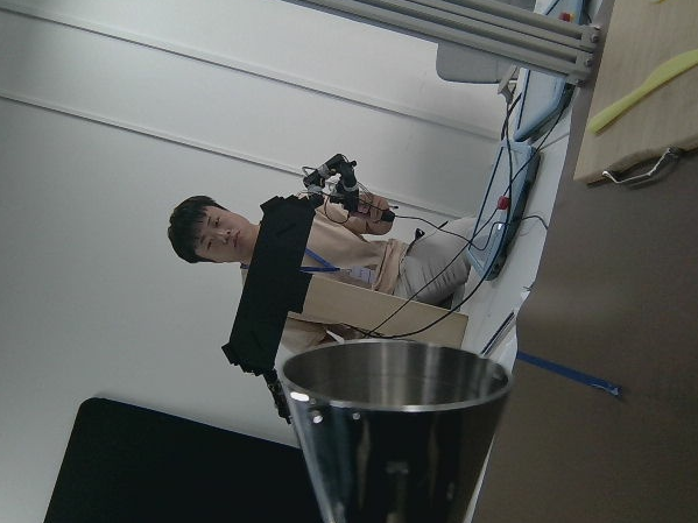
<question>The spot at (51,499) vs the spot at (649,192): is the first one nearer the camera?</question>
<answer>No</answer>
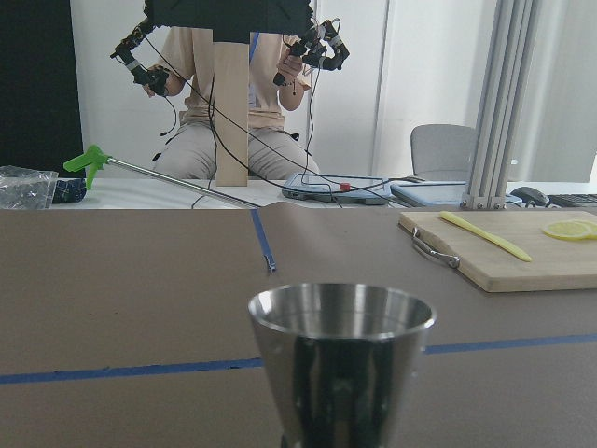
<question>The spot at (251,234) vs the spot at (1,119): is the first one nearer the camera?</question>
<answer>Yes</answer>
